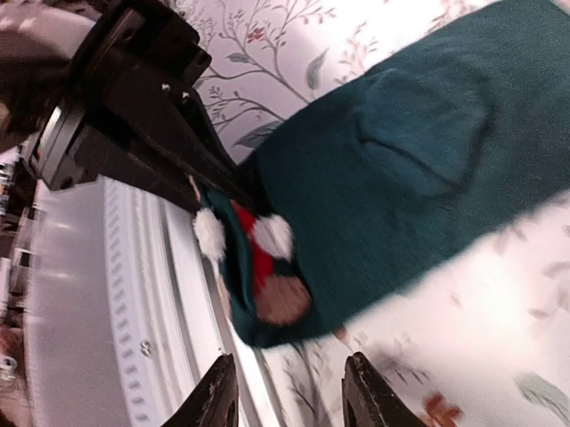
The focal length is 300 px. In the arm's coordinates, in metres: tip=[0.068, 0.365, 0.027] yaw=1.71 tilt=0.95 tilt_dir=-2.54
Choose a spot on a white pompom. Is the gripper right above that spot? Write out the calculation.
White pompom: at (272, 230)
Spot straight below the gripper: (313, 360)
Error right in the image: about -0.007 m
Error up in the image: about 0.049 m
Image right, in the arm's axes = (cos(yaw), sin(yaw)) = (cos(1.71), sin(1.71)) = (-0.139, 0.990)
Image up, in the arm's axes = (-sin(yaw), cos(yaw)) = (-0.990, -0.139)
Move = error right * image right + error up * image up = -0.007 * (-0.139, 0.990) + 0.049 * (-0.990, -0.139) = (-0.048, -0.014) m
Goal = tip + move = (0.068, 0.365) + (-0.048, -0.014) = (0.020, 0.351) m
Distance to move = sqrt((-0.048)^2 + (-0.014)^2) = 0.050 m
Lined up (within 0.02 m)? 0.050 >= 0.02, so no
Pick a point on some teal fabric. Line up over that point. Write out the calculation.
Teal fabric: at (412, 160)
Spot straight below the gripper: (313, 360)
Error right in the image: about 0.049 m
Error up in the image: about 0.066 m
Image right, in the arm's axes = (cos(yaw), sin(yaw)) = (cos(1.71), sin(1.71)) = (-0.139, 0.990)
Image up, in the arm's axes = (-sin(yaw), cos(yaw)) = (-0.990, -0.139)
Move = error right * image right + error up * image up = 0.049 * (-0.139, 0.990) + 0.066 * (-0.990, -0.139) = (-0.072, 0.039) m
Goal = tip + move = (0.068, 0.365) + (-0.072, 0.039) = (-0.004, 0.404) m
Distance to move = sqrt((-0.072)^2 + 0.039^2) = 0.082 m
Already lined up (within 0.02 m)? 0.082 >= 0.02, so no
